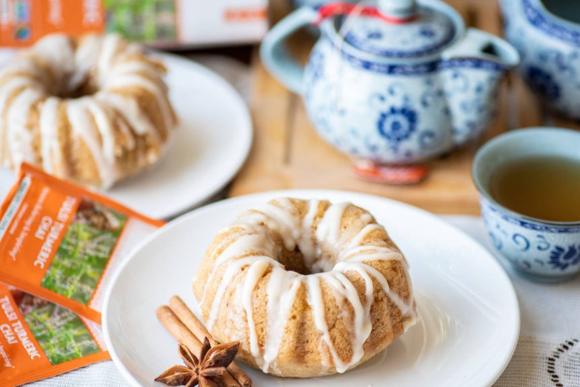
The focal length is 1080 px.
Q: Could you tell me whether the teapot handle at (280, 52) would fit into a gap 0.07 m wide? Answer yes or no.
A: Yes
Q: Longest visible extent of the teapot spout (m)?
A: Around 0.064 m
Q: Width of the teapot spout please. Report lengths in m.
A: Around 0.033 m
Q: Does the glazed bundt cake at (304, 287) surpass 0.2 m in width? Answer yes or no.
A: No
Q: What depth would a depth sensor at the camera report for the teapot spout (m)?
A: Around 0.601 m
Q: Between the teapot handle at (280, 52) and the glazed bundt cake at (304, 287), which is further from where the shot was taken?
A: The teapot handle
